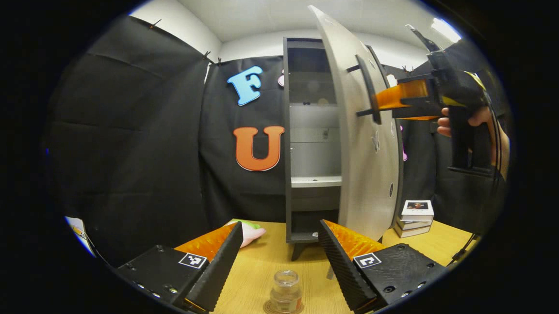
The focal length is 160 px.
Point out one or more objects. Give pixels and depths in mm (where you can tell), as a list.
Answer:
- table [256, 265]: 436 mm
- bottle [285, 292]
- cabinet [310, 139]: 689 mm
- coaster [269, 308]

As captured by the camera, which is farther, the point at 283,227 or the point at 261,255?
the point at 283,227

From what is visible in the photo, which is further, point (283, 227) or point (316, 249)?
point (283, 227)

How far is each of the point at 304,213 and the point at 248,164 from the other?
1.510ft

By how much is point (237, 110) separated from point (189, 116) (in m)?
0.322

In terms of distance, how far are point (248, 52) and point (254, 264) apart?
1987mm

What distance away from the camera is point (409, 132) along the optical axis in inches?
30.22

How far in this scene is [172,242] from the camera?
2.087ft

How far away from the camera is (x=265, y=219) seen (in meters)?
0.914

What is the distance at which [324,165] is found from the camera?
0.691 metres

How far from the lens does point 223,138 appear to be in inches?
36.43

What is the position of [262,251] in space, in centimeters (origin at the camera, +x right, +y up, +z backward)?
(-7.5, -45.8, -54.8)

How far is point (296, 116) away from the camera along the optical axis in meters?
0.688

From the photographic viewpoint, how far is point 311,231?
476 mm

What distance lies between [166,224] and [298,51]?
3.860 feet

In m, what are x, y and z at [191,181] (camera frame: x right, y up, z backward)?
(-0.549, -0.174, -0.845)

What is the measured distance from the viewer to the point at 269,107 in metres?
0.918
